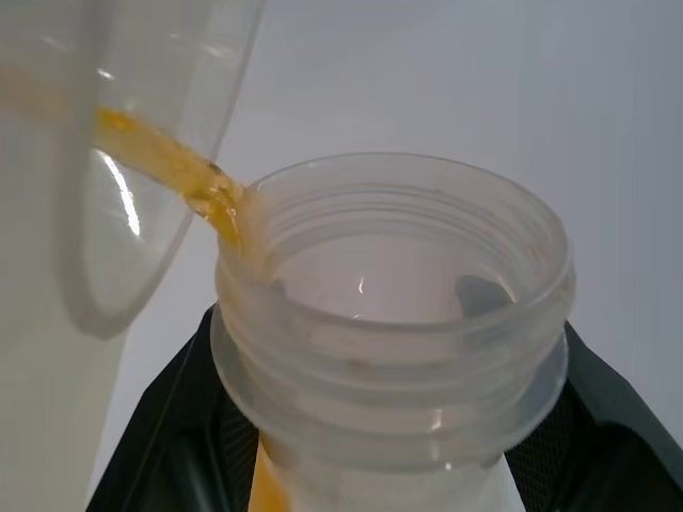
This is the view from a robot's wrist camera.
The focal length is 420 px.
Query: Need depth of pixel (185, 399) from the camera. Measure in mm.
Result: 64
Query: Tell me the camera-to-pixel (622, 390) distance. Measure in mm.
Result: 67
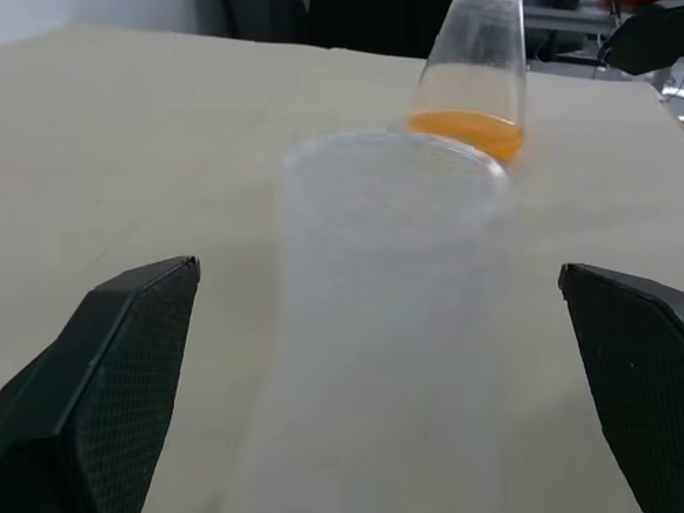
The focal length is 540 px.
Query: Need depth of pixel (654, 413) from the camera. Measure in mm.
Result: 73
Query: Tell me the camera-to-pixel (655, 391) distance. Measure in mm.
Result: 73
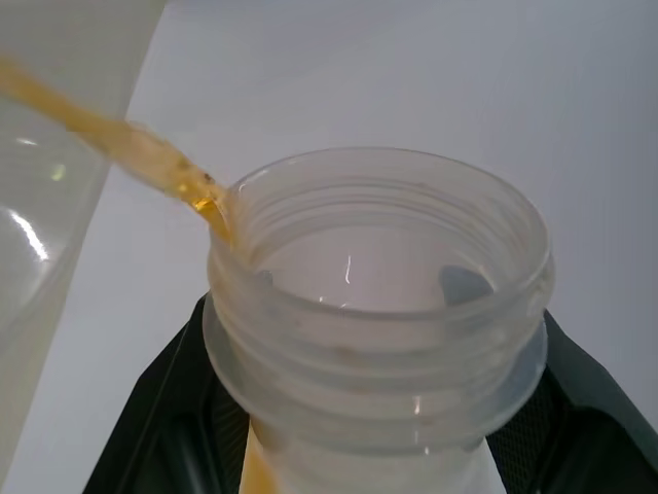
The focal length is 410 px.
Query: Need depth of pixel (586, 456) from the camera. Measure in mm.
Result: 62
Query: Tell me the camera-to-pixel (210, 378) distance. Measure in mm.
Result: 63
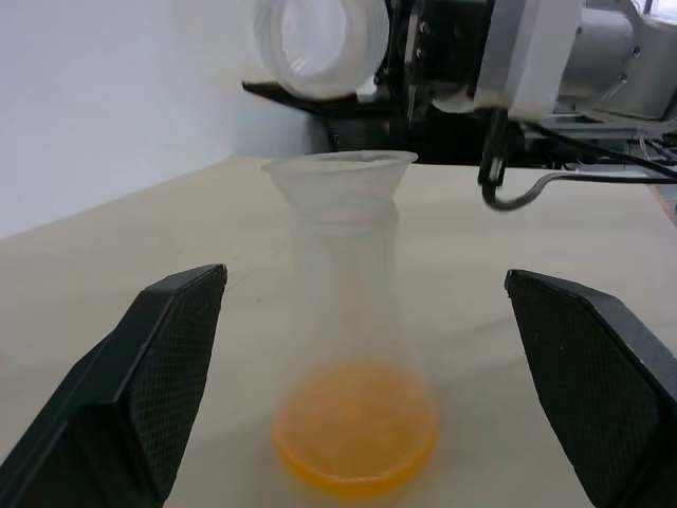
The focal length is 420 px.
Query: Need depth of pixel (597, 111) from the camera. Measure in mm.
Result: 201
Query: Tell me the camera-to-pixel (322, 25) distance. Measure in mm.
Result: 162
